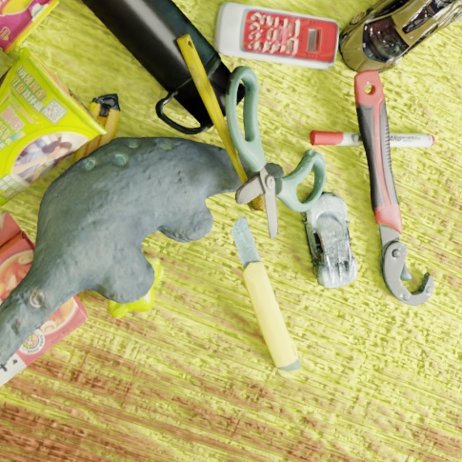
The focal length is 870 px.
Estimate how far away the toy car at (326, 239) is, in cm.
93.8
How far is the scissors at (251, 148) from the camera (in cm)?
87.4
